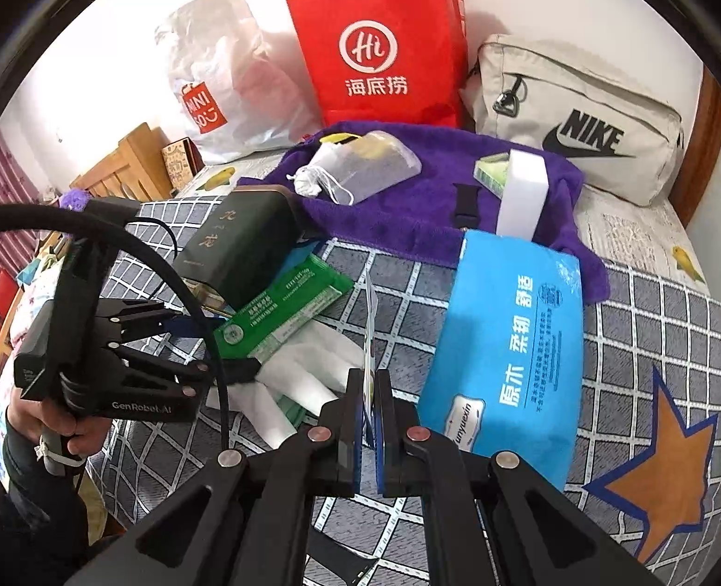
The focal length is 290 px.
Give the pixel coordinates of a white sponge block. Answer: (520, 193)
Can you measure point (151, 407) to point (347, 471) in mm? Number only. Answer: 112
Point (373, 480) and the white plastic bag @ (223, 82): distance in mm? Number only. Answer: 509
For this image, is the blue tissue pack @ (511, 351) less than 200 mm away from the camera? (Y/N) Answer: Y
Where in the image can you see a green pack? Answer: (492, 170)
How far is point (164, 177) beyond point (360, 313) as seen from the camera in mm? Number only. Answer: 541
